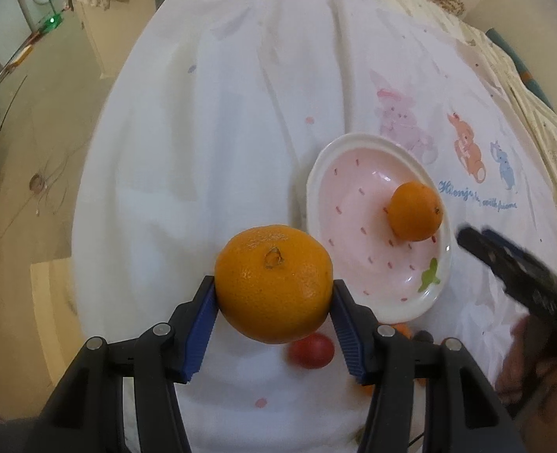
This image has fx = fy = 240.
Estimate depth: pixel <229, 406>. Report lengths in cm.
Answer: 15.0 centimetres.
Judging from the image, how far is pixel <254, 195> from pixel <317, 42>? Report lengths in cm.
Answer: 27.4 centimetres.
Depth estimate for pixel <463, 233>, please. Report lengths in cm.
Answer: 14.6 centimetres.
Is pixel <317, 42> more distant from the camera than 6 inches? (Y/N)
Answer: Y.
